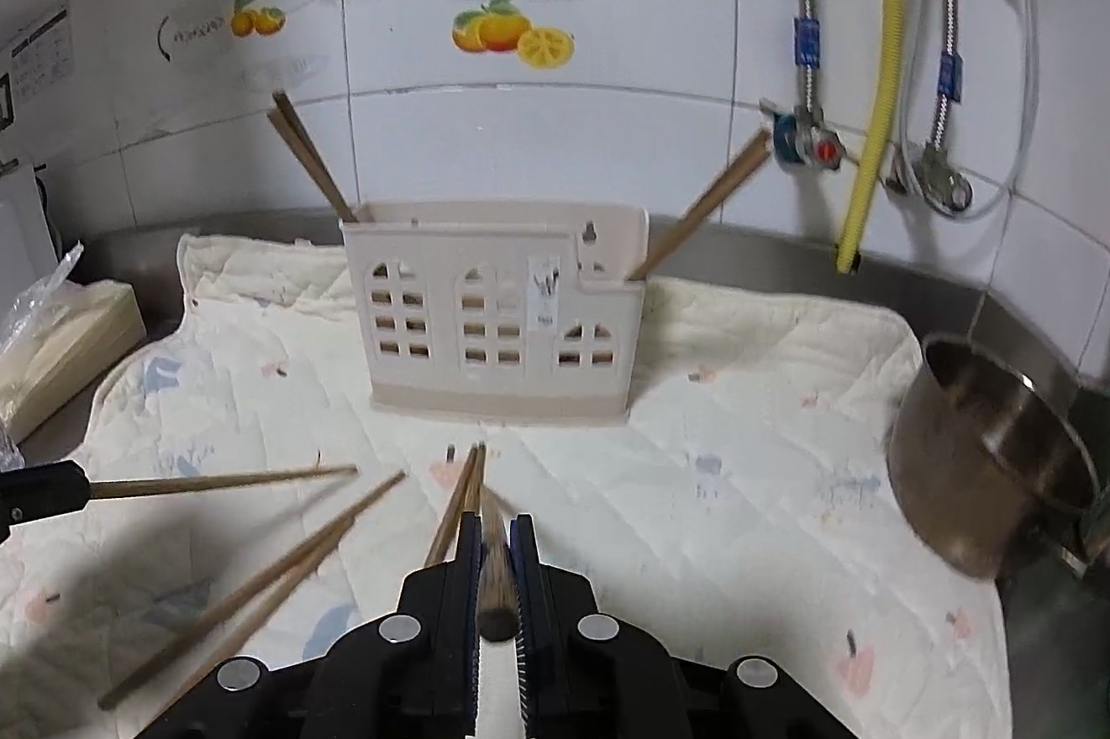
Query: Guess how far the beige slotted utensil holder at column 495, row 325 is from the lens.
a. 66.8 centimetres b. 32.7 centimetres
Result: b
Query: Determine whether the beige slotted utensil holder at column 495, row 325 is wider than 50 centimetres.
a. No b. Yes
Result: a
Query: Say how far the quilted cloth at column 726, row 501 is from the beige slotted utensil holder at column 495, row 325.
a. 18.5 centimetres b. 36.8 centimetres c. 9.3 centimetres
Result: a
